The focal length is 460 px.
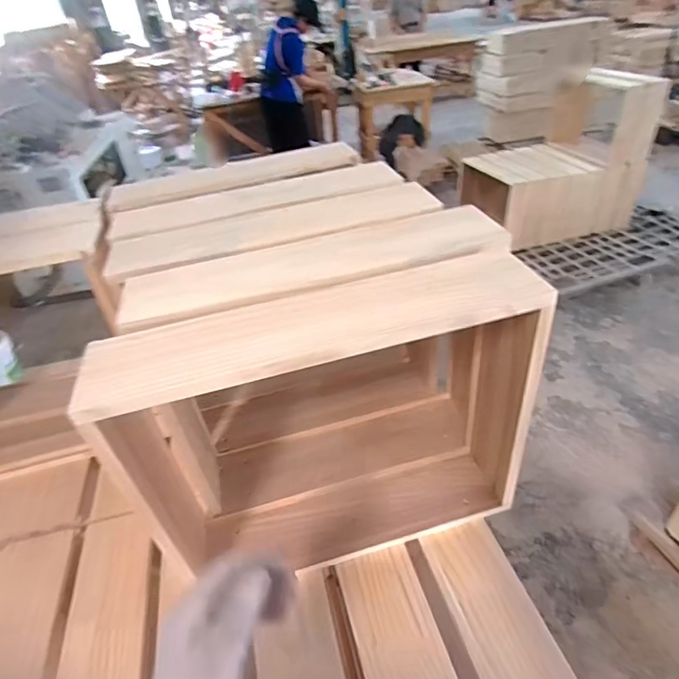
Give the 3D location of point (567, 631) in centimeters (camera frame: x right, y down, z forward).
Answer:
(63.0, 80.6, 127.4)

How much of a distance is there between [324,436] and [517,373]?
36.3 centimetres

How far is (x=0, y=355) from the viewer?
6.491 ft

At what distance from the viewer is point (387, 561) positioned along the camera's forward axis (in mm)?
606

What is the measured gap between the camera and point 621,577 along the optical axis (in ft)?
4.404

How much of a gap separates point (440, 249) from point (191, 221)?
0.351 meters

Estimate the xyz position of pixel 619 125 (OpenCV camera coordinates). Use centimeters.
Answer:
(140.9, -107.9, 232.3)

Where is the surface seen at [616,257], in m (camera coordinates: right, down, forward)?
(1.453, -0.432, 2.419)

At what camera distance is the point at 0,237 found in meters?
0.785

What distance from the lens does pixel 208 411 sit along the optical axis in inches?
33.09

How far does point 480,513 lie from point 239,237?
50.9cm

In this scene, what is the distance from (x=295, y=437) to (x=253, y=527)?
168 millimetres

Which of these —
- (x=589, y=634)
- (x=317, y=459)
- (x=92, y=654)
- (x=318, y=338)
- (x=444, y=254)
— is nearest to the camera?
(x=318, y=338)

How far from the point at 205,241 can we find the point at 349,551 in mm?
466

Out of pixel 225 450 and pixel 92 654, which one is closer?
pixel 92 654

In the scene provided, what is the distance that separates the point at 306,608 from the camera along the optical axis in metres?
0.573

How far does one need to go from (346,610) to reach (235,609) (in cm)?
30.2

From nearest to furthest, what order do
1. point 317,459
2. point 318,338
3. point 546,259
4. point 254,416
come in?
point 318,338
point 317,459
point 254,416
point 546,259

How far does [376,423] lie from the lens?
2.544ft

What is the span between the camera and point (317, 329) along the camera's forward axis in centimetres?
42.1

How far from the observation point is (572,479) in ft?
5.218

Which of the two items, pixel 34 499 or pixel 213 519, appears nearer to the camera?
pixel 213 519

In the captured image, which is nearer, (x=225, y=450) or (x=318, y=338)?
(x=318, y=338)
